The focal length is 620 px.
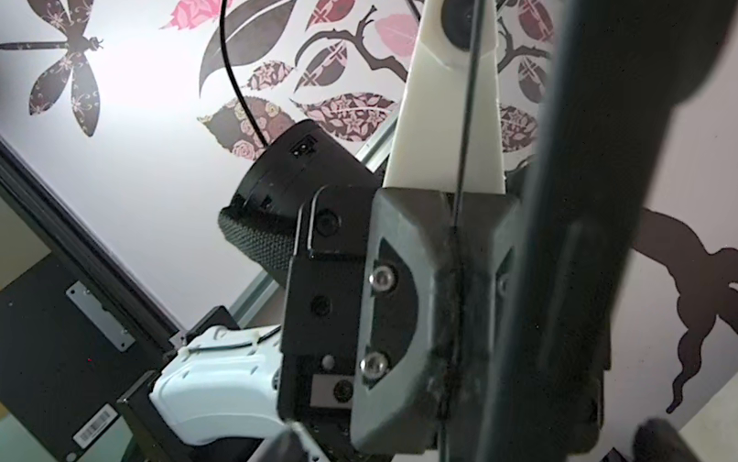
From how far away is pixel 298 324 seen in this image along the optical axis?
200 millimetres

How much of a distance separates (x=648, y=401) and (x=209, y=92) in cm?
63.2

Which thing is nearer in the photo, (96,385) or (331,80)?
(331,80)

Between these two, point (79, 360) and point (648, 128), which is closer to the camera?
point (648, 128)

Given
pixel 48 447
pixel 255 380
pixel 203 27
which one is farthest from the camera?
pixel 48 447

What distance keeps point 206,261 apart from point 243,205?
0.573 metres

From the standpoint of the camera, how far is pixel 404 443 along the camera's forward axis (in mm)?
158

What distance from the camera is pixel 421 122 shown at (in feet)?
0.661

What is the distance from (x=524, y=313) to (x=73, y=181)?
888 mm

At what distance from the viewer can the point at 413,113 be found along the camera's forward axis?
202 mm

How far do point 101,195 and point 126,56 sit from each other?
168 millimetres

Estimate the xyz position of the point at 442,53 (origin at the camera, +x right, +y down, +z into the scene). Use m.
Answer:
(0.024, -0.053, 0.190)

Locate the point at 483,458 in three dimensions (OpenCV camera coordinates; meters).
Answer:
(0.013, 0.022, 0.071)

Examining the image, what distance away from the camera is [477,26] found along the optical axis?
0.601ft

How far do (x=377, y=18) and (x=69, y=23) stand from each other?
0.394 m

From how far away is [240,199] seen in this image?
27.8cm

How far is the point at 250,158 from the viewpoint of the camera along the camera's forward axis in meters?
0.788

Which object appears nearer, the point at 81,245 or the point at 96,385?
the point at 81,245

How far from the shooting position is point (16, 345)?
95.1 centimetres

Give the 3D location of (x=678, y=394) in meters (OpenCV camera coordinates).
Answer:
(0.363, 0.177, 0.718)

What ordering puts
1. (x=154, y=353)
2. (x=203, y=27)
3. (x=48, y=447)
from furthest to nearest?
1. (x=48, y=447)
2. (x=154, y=353)
3. (x=203, y=27)

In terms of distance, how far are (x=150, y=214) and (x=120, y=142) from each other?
9.3 centimetres

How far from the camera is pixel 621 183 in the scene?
0.043 m
